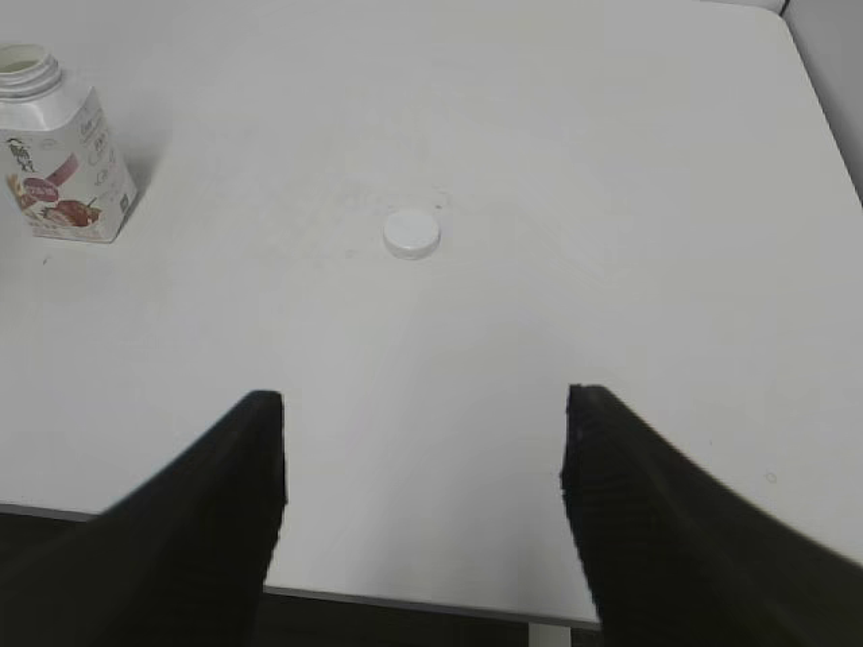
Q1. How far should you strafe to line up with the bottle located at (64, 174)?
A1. left by 0.203 meters

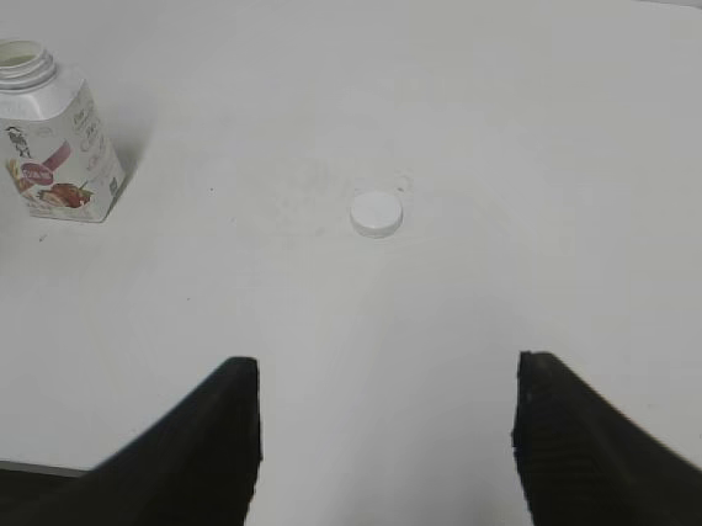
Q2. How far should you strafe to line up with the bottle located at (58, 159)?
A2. left by 0.203 meters

